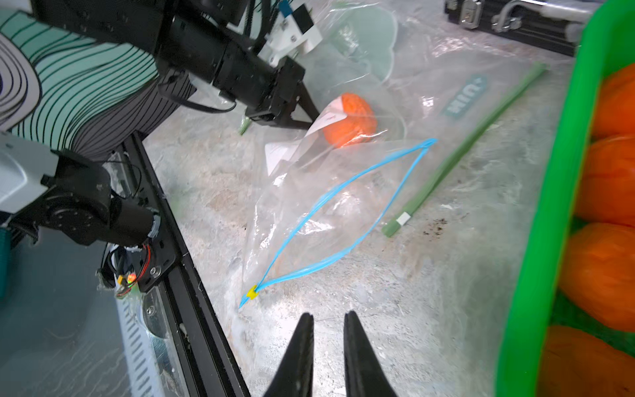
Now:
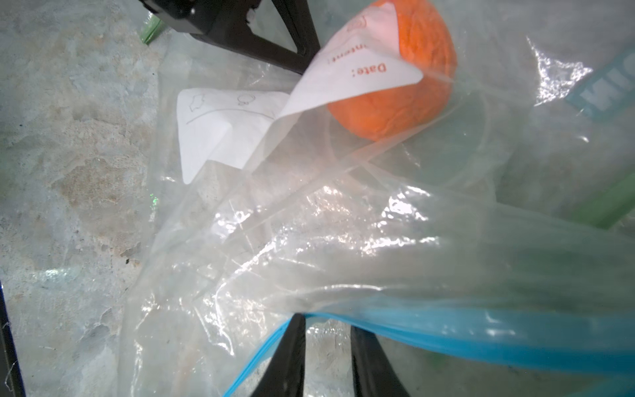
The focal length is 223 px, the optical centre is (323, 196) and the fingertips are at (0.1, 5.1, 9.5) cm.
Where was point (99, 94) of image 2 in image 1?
[222, 161]
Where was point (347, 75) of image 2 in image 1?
[323, 121]
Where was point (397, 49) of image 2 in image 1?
[342, 110]
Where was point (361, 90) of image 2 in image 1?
[327, 124]
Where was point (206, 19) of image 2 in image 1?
[279, 119]
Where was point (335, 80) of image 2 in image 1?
[320, 123]
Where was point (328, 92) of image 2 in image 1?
[318, 127]
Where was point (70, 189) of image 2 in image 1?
[214, 205]
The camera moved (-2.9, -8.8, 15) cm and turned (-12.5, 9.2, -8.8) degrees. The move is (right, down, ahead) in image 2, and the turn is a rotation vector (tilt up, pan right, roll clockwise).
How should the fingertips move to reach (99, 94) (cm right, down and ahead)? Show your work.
In image 1: (222, 161)
Lens distortion: small
Corrected for the turn = (222, 161) rotated by (12.5, -9.2, 8.8) degrees = (177, 81)
Disparity in x = 177 - 99 = 78 px
Pixels from centre = 177 - 323 = -146 px
Depth = (focal length * move right - pixels from centre * move ahead) / disparity = (223 * (-2.9) - (-146) * 15) / 78 = (-646.7 - (-2190)) / 78 = 1543.3 / 78 = 19.8 cm
Right of the camera ~ -20.0 cm
Down from the camera ~ -8.4 cm
Offset = (right, down, depth) - fingertips = (-20.0, -8.4, 19.8) - (0.1, 5.1, 9.5) = (-20.1, -13.5, 10.3) cm
Between the fingers? no
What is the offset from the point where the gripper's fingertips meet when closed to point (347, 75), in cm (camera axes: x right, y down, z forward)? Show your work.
In image 1: (323, 121)
Lens distortion: small
Corrected for the turn = (323, 121) rotated by (12.5, -9.2, 8.8) degrees = (302, 59)
Disparity in x = 302 - 347 = -45 px
Pixels from centre = 302 - 323 = -21 px
Depth = (focal length * move right - pixels from centre * move ahead) / disparity = (223 * (-2.9) - (-21) * 15) / (-45) = (-646.7 - (-315)) / (-45) = -331.7 / (-45) = 7.4 cm
Right of the camera ~ 0.8 cm
Down from the camera ~ -3.7 cm
Offset = (right, down, depth) - fingertips = (0.8, -3.7, 7.4) - (0.1, 5.1, 9.5) = (0.7, -8.8, -2.1) cm
Between the fingers? no
